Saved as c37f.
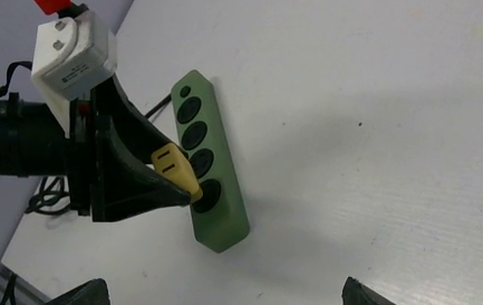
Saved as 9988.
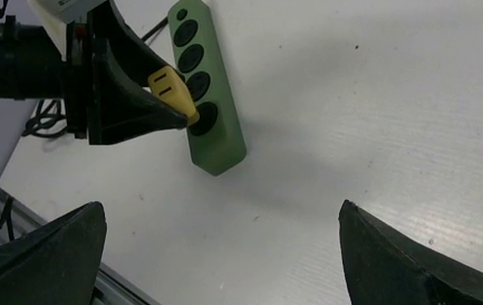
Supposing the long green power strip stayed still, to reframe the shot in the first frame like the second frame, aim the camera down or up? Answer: down
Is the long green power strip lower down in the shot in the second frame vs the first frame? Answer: no
